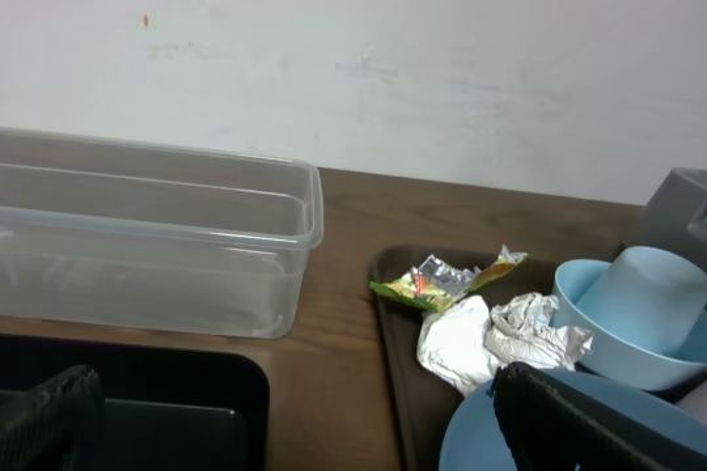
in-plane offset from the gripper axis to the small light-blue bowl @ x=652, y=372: 0.253 m to the right / 0.145 m down
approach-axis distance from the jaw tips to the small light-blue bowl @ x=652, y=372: 0.155 m
